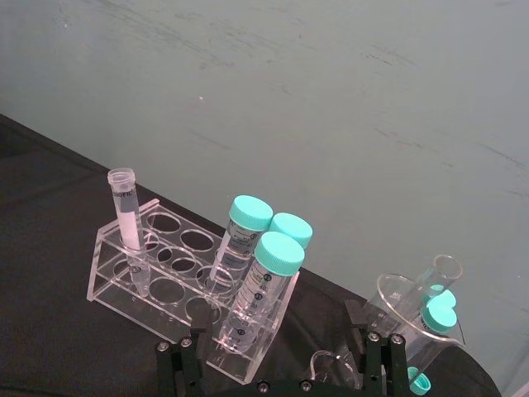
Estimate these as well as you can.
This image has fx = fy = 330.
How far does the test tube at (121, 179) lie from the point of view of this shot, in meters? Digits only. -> 0.233
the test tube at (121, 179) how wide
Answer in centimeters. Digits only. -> 1.6
